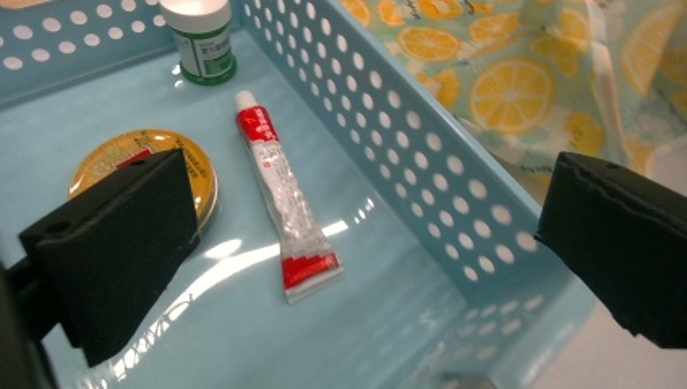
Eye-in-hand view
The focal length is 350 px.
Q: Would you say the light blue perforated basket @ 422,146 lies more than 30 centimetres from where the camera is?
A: no
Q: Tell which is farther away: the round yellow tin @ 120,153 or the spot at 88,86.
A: The spot at 88,86 is further.
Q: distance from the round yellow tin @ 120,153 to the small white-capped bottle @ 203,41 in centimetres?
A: I get 8.6 centimetres.
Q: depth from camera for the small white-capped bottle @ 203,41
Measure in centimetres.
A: Somewhere near 21.8 centimetres.
